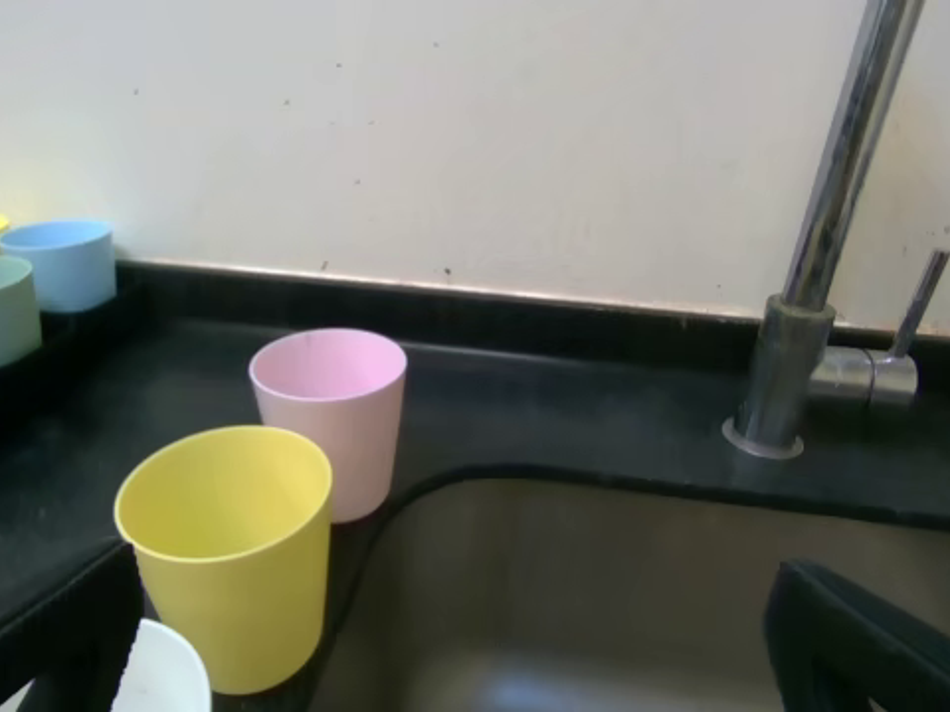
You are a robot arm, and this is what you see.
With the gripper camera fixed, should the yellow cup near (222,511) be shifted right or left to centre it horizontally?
Right
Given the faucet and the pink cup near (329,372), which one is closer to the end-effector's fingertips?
The pink cup
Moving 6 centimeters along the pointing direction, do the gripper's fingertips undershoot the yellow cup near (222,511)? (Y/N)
Y
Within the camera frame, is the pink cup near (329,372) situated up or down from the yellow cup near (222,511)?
Up
